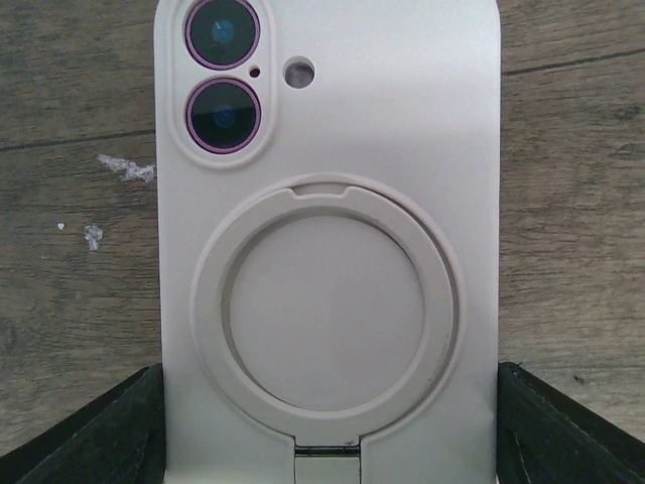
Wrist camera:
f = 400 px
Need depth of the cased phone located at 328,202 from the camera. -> Estimated at 79 mm.
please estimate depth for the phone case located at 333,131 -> Maybe 81 mm.
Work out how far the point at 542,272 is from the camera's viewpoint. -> About 95 mm.
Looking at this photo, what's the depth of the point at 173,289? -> Depth: 84 mm.
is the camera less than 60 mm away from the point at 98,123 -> no
